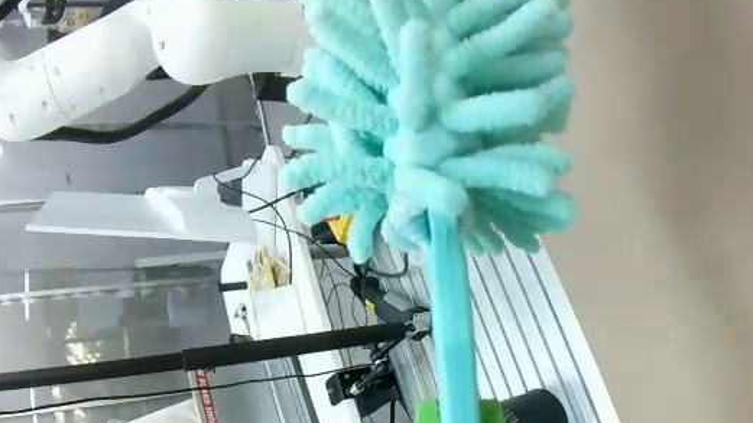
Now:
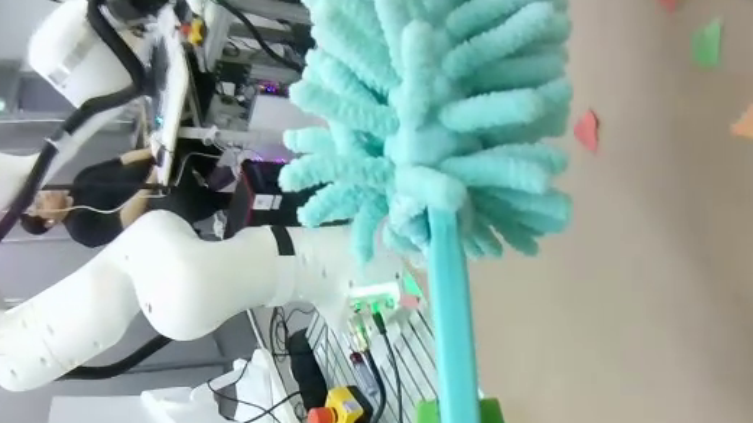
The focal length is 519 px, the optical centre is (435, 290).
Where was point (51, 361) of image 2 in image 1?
[52, 105]
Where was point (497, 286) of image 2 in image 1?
hidden
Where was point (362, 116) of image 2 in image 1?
moved
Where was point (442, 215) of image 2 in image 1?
moved
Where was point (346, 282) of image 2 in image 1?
hidden
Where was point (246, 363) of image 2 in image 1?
[255, 161]
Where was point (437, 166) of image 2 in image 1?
moved
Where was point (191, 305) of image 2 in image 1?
[206, 52]
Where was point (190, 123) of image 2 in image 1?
out of view
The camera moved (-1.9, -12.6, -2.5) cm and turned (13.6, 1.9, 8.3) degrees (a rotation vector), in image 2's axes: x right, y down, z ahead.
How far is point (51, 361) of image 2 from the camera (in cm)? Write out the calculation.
Match in image 1: (52, 105)
Lens distortion: too large to triangulate
Depth by eye ≈ 52.1 cm
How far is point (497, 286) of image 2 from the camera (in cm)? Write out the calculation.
Match in image 1: hidden, so can't triangulate
Depth by eye ≈ 46.5 cm
